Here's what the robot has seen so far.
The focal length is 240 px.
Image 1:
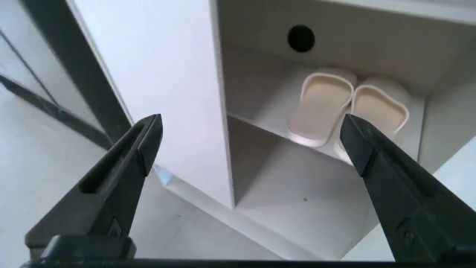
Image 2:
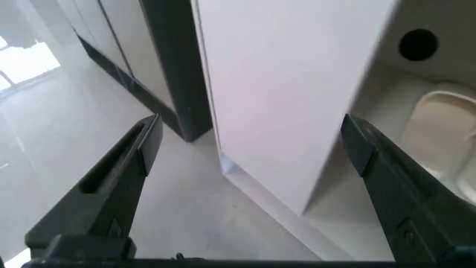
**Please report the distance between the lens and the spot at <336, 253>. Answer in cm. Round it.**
52 centimetres.

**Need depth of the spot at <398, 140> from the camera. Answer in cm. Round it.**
43 centimetres.

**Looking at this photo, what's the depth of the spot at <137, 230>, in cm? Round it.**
71 centimetres.

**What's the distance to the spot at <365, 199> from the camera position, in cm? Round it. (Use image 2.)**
57 centimetres.

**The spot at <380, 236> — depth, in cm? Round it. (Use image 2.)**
52 centimetres.

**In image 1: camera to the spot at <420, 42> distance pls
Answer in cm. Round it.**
42 centimetres.

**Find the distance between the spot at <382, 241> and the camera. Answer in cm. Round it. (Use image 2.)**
51 centimetres.

